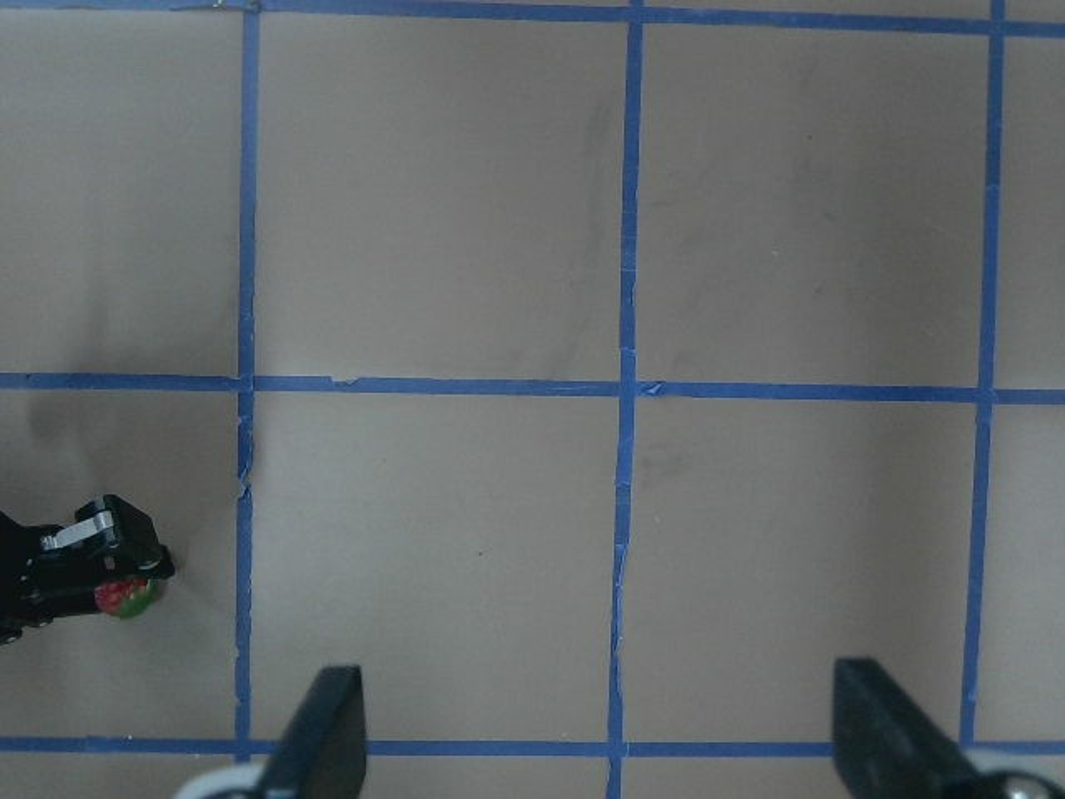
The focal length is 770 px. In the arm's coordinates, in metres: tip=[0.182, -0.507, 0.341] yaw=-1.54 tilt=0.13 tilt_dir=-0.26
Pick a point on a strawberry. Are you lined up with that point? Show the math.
Strawberry: pixel (123, 600)
Spot straight below the gripper: (540, 502)
Offset right in the image ≈ -0.256 m
Offset up in the image ≈ -0.052 m
Image right, in the arm's axes = (cos(yaw), sin(yaw)) = (cos(-1.54), sin(-1.54)) = (0.031, -1.000)
Image up, in the arm's axes = (-sin(yaw), cos(yaw)) = (1.000, 0.031)
Move = offset right * image right + offset up * image up = -0.256 * (0.031, -1.000) + (-0.052) * (1.000, 0.031) = (-0.060, 0.254) m
New position = tip + move = (0.182, -0.507) + (-0.060, 0.254) = (0.122, -0.253) m
Length of the move = sqrt((-0.060)^2 + 0.254^2) = 0.261 m
Lined up (within 0.02 m)? 0.261 >= 0.02, so no
